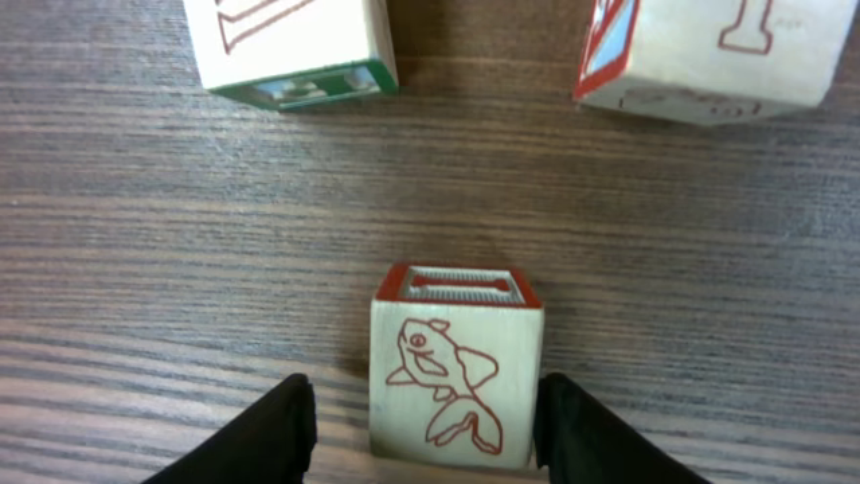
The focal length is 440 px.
(1) If a robot misplaced the cream cube at (x=454, y=315) onto the green-and-white cube at (x=290, y=53)'s location, which direction in the image fixes it, right or left?
Solution: Right.
(2) Reading the image line by line, starting at the top like a page of text, which of the cream cube at (x=454, y=315) or the green-and-white cube at (x=290, y=53) comes later?
Solution: The cream cube.
(3) To put the cream cube at (x=454, y=315) on the opposite side of the green-and-white cube at (x=290, y=53) in the camera's view, should it be moved right or left?
Solution: Left.
